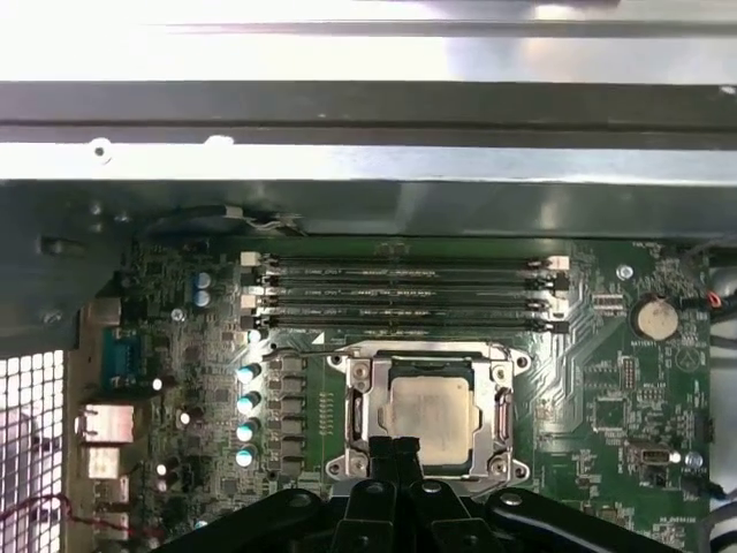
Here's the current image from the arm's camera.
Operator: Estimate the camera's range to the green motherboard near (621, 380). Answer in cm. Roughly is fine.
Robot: I'd estimate 23cm.
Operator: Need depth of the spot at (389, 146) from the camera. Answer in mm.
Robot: Its depth is about 85mm.
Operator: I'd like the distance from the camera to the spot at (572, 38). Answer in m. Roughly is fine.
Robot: It's about 0.26m away.
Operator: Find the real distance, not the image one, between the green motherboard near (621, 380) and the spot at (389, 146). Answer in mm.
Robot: ~206mm
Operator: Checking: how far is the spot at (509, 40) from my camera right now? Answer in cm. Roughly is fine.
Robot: 26cm or so.
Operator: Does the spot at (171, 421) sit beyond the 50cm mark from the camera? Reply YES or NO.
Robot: NO
